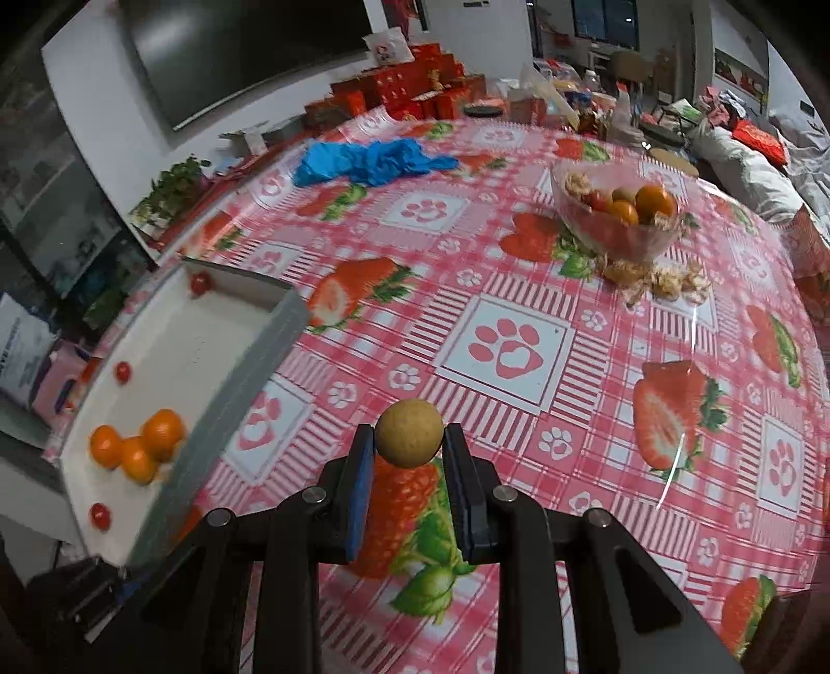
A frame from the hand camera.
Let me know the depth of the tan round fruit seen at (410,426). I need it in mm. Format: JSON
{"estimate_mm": 117}
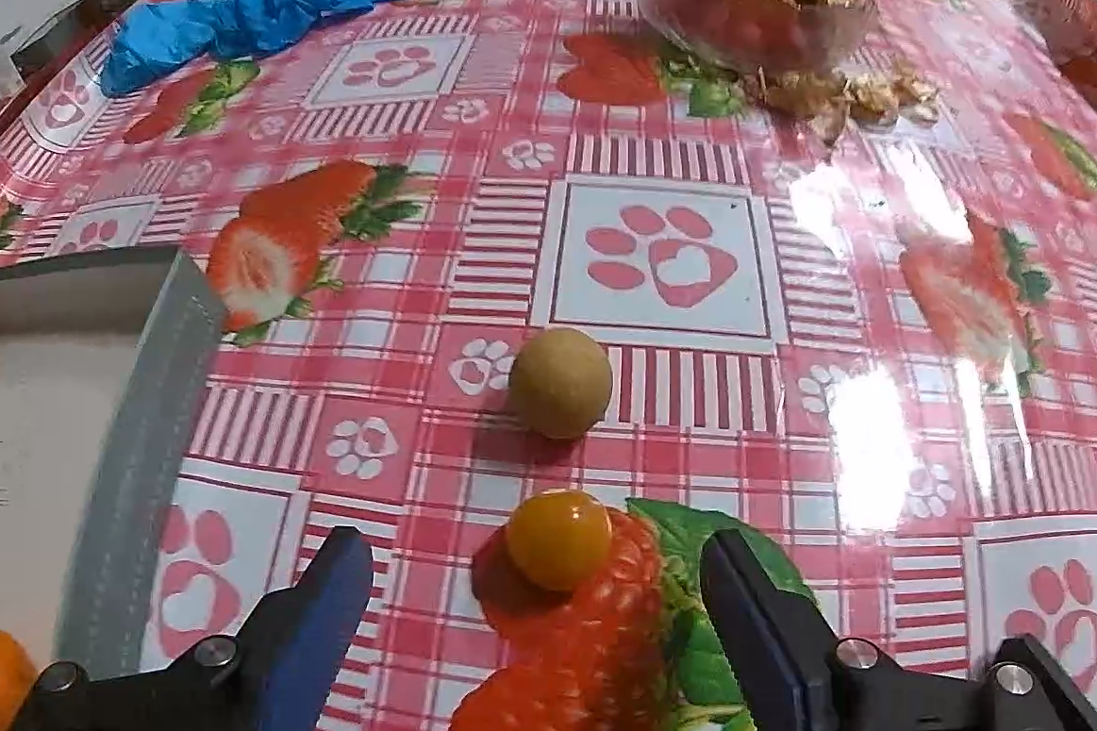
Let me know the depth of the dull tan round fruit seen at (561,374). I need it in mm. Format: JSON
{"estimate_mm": 136}
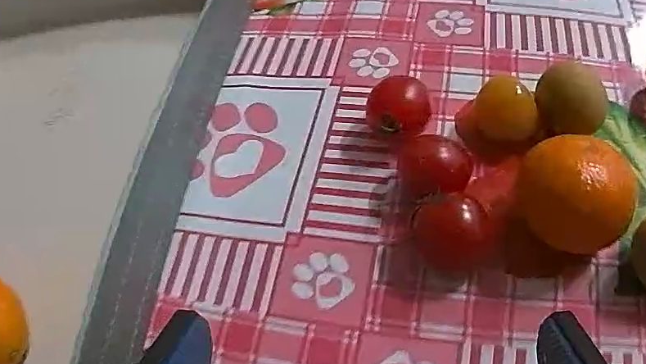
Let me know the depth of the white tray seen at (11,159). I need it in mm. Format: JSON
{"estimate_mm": 195}
